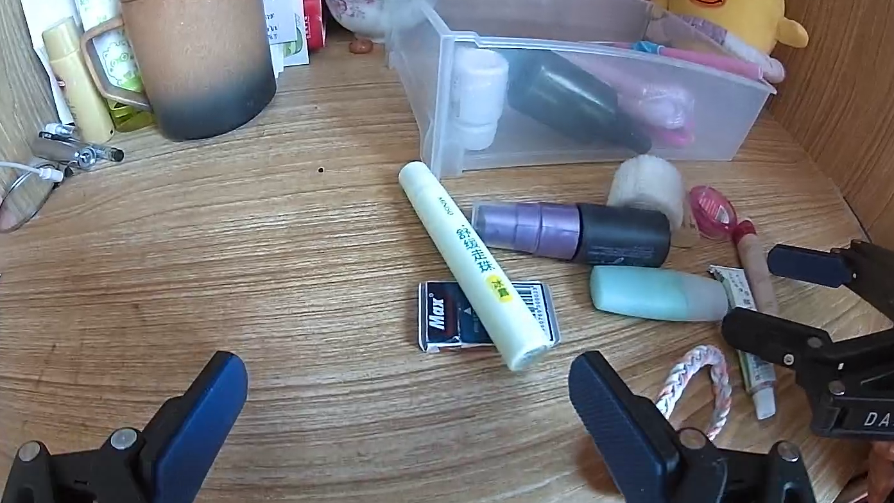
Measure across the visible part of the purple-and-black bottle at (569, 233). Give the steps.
True size ≈ 2.4 cm
Endpoints: (567, 261), (572, 203)
Apparent size = √((572 − 567)² + (261 − 203)²) = 58 px
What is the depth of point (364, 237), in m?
0.171
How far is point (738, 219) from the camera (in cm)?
18.8
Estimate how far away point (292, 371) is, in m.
0.130
